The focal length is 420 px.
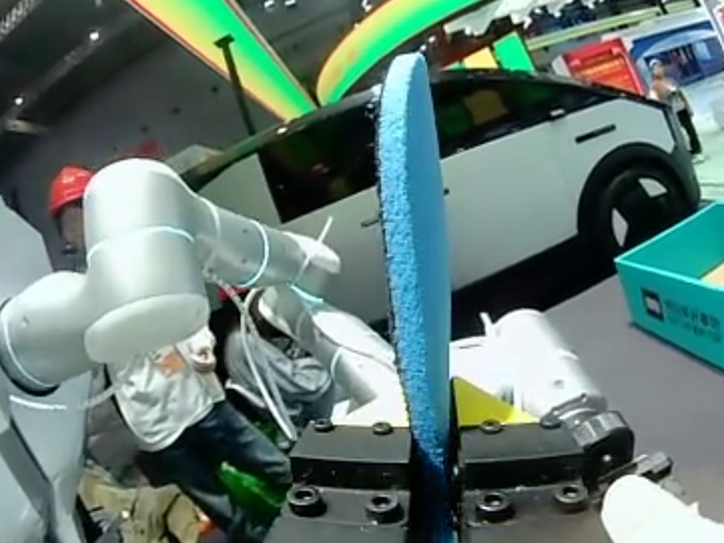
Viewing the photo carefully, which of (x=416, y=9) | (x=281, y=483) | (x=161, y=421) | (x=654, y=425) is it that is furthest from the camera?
(x=416, y=9)

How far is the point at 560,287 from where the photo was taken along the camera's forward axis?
2.67 metres

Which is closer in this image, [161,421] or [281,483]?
[161,421]

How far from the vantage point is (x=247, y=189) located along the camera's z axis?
8.992 ft

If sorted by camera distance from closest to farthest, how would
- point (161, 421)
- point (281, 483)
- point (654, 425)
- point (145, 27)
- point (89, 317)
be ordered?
point (89, 317) → point (654, 425) → point (161, 421) → point (281, 483) → point (145, 27)

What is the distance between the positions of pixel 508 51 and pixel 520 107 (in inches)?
165.16

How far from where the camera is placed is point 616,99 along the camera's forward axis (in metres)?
2.37

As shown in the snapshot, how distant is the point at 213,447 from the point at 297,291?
3.044 feet

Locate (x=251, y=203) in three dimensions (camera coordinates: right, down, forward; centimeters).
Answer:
(-74.2, -43.6, 274.6)

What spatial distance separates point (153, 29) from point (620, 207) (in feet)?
21.22

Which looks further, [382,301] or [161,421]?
[382,301]

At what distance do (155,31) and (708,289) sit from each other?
22.892 feet

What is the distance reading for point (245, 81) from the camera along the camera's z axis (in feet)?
20.54

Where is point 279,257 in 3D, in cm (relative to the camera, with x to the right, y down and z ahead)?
(-12.7, -2.0, 64.6)

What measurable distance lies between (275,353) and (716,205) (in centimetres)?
163.9

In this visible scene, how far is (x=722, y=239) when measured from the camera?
2.143 feet

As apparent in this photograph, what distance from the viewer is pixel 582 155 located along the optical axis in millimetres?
2451

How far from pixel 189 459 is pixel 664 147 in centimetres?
335.0

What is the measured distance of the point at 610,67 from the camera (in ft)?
17.84

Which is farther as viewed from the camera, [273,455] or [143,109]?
[143,109]

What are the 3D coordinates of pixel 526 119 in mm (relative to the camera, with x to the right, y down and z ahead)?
(1063, -1000, 2516)

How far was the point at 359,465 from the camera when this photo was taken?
3.17 inches

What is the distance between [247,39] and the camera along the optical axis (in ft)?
19.67
